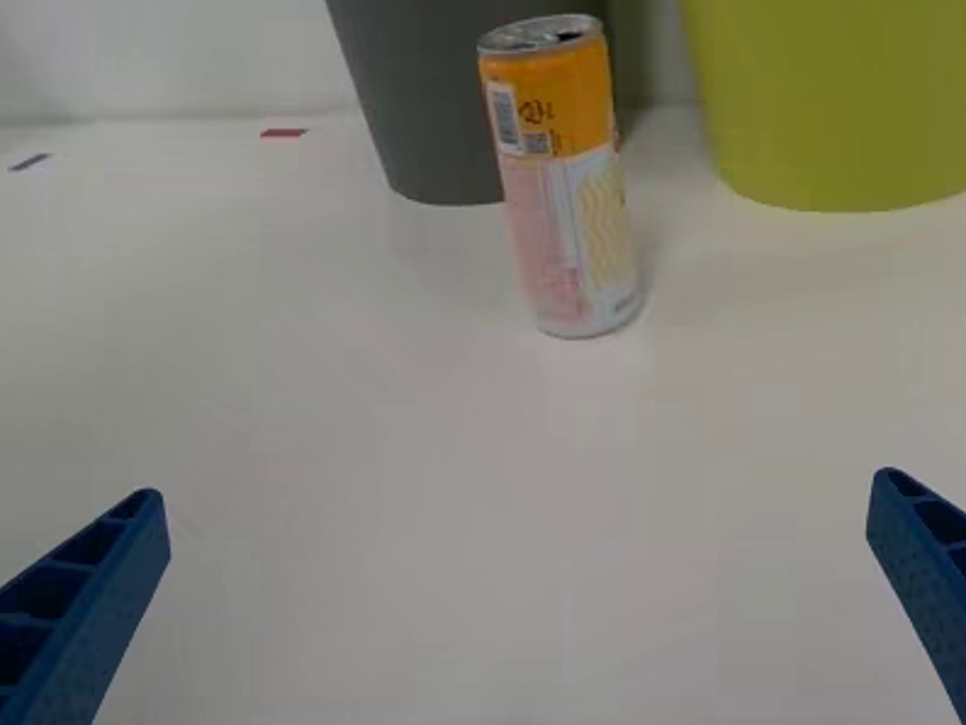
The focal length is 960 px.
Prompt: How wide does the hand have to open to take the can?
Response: 50 mm

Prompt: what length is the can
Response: 141 mm

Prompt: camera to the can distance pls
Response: 388 mm

